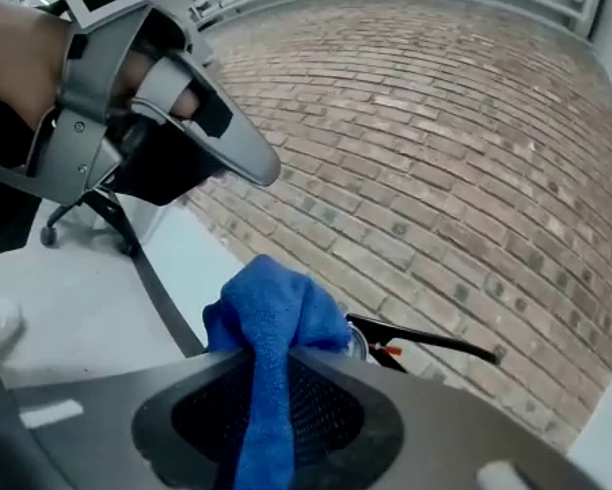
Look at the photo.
The depth of the cloth at 268,314 is 4 inches.
The depth of the surface at 219,144 is 4 inches.
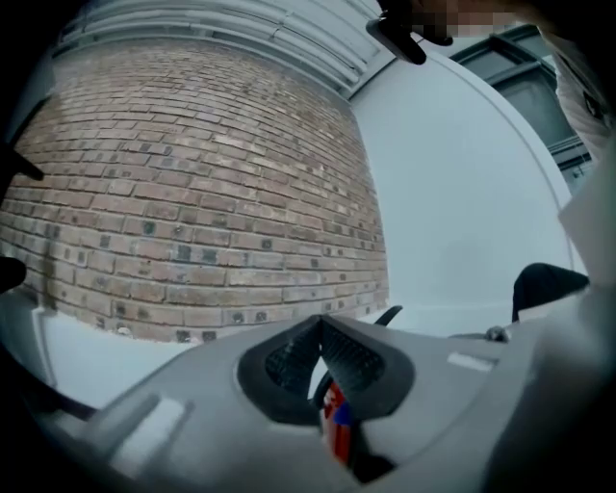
The depth of the brick wall at 192,192 is 14 inches.
The depth of the surface at 227,164 is 18 inches.
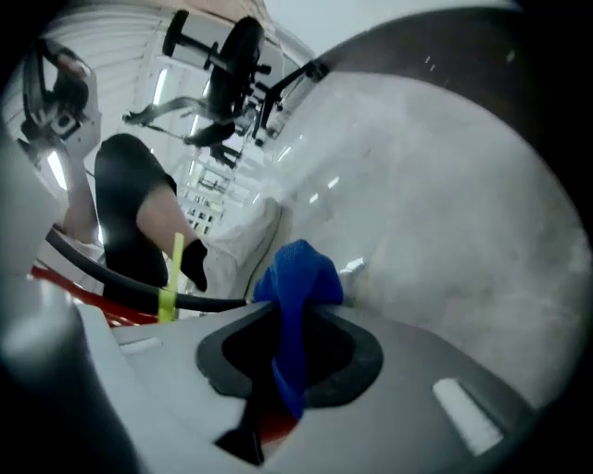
The depth of the surface at 295,115 is 20 inches.
The depth of the blue cloth at 296,287 is 4 inches.
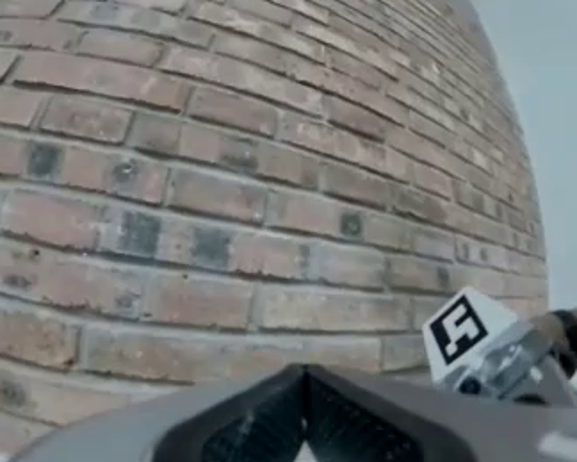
The depth of the surface at 435,84 is 21 inches.
The depth of the surface at 401,152 is 17 inches.
